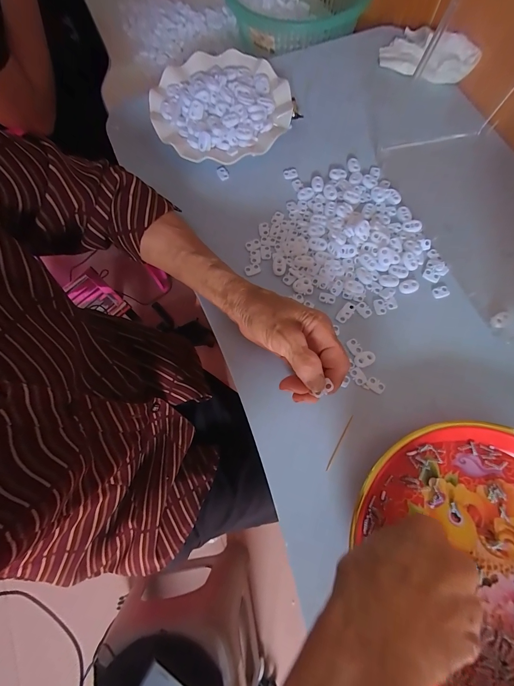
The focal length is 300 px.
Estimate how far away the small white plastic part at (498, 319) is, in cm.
32.5
